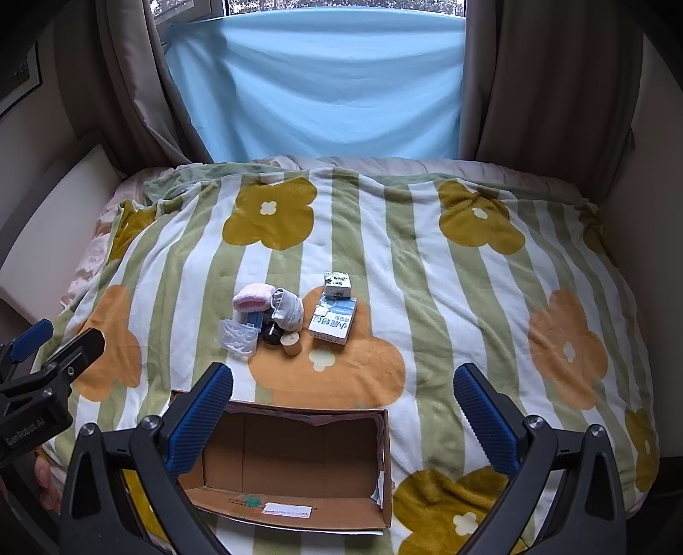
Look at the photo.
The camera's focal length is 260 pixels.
Width across the cardboard box at [333, 315], please.
(A) 13 cm (B) 7 cm (C) 3 cm
=> B
i need the depth for the cardboard box at [333, 315]
(A) 44 cm (B) 84 cm (C) 164 cm
=> A
